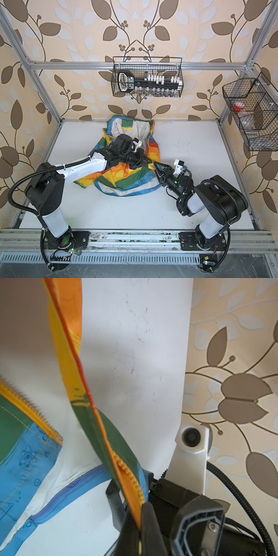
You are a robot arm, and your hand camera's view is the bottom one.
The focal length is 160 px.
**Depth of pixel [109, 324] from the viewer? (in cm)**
Pixel [109, 324] sits about 24.5 centimeters away.

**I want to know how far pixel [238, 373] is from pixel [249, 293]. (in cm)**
20.2 centimeters

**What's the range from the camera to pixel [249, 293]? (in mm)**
Pixel [249, 293] sits about 457 millimeters away.

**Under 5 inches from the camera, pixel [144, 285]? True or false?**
false

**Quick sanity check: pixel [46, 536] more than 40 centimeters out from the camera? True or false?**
false

